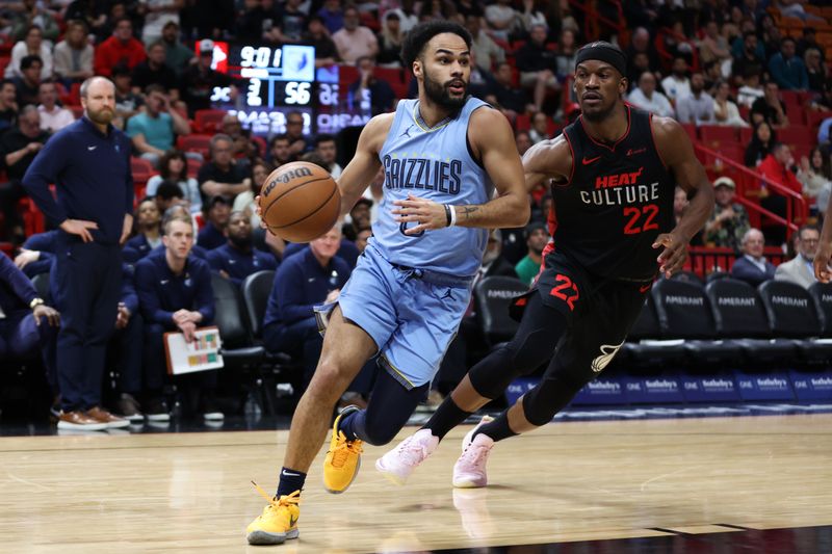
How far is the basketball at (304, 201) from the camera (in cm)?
829.7
